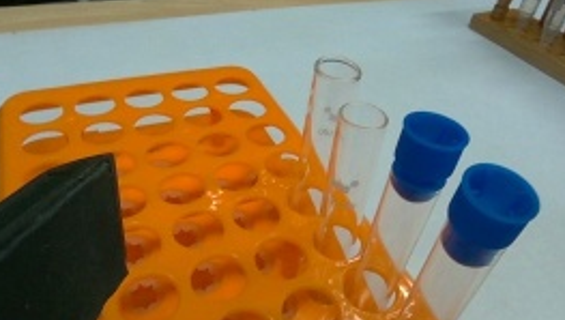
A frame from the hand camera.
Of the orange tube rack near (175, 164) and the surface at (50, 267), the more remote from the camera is the orange tube rack near (175, 164).
